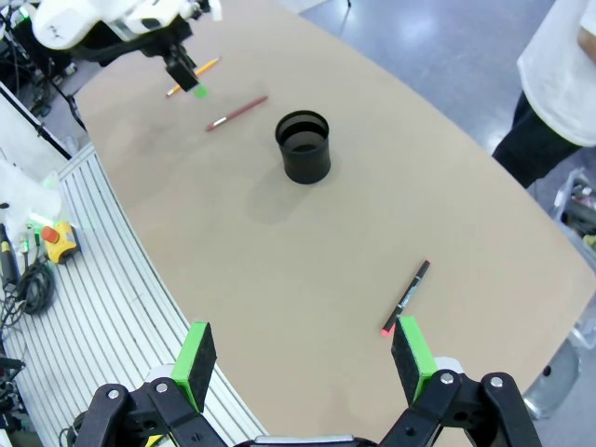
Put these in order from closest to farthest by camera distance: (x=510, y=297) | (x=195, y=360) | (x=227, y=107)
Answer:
1. (x=195, y=360)
2. (x=510, y=297)
3. (x=227, y=107)

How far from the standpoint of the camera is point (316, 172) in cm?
54.6

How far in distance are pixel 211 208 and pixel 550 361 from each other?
3.506ft

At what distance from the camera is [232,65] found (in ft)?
2.313

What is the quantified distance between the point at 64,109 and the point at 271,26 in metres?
2.209

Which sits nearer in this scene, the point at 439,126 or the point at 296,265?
the point at 296,265

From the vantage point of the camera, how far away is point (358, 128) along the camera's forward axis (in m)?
0.605

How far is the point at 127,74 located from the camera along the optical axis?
2.461ft

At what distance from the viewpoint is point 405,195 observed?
0.549 m

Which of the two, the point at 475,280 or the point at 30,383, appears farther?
the point at 30,383

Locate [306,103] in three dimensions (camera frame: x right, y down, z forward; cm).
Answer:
(1.7, -25.2, 63.9)

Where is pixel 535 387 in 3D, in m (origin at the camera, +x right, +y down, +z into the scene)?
(0.735, 0.485, 0.785)

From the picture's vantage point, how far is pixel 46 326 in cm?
67.5

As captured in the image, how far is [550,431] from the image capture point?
1.052m

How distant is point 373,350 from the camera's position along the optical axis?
47.1 centimetres

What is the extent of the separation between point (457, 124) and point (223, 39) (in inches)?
56.06

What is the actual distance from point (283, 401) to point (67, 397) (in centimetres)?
57.3

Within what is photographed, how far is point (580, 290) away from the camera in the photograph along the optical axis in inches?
17.64

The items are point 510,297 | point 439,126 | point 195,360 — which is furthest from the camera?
point 439,126

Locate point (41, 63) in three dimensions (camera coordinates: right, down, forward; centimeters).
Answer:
(-204.4, -133.5, 188.6)

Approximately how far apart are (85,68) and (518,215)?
9.889 ft

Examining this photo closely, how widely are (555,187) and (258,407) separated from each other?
1.871 meters

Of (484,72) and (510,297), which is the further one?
(484,72)
